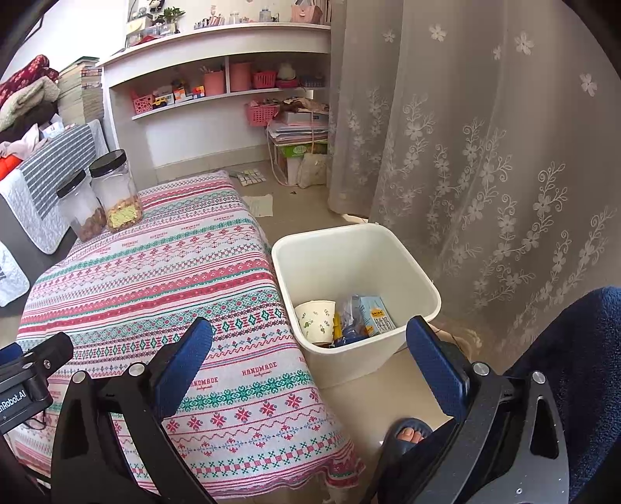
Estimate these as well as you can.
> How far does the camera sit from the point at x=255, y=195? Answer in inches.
40.1
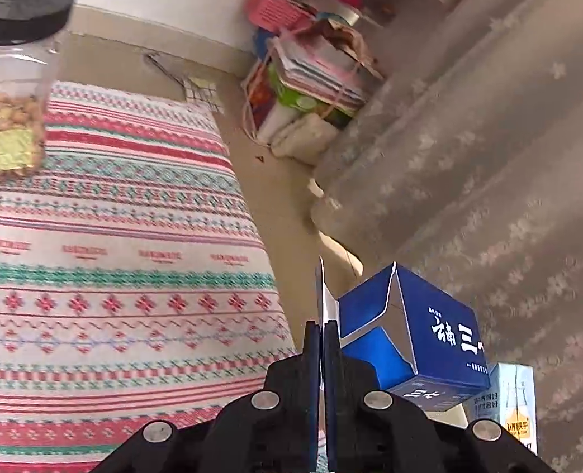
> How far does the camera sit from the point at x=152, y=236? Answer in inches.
12.0
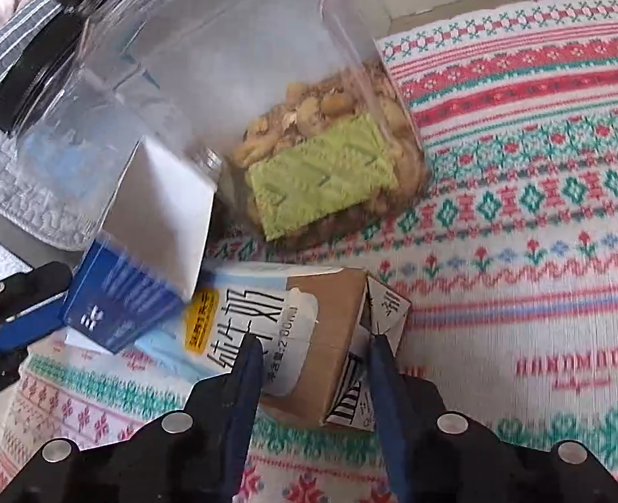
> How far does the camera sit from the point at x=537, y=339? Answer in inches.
4.4
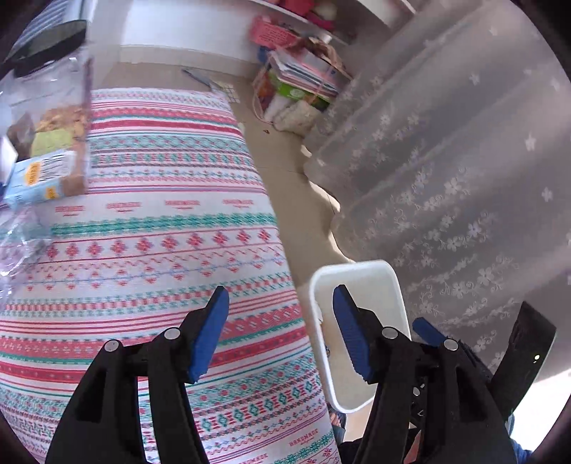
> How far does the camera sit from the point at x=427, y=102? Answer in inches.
15.7
